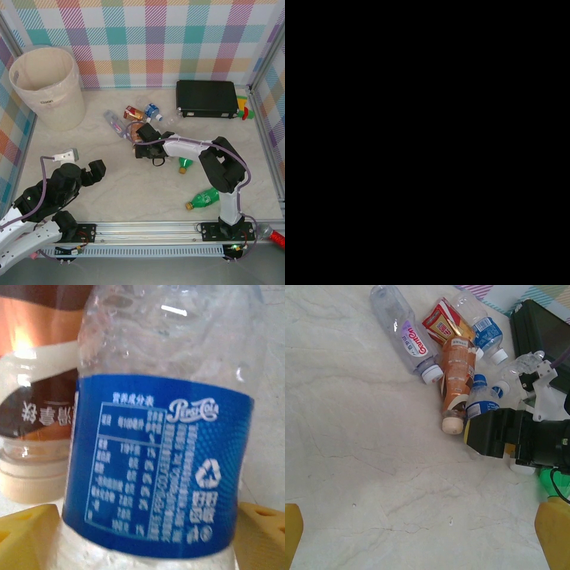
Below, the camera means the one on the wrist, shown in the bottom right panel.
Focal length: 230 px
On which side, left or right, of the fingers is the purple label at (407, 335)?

left

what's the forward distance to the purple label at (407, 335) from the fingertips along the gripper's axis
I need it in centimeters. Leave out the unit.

31.4

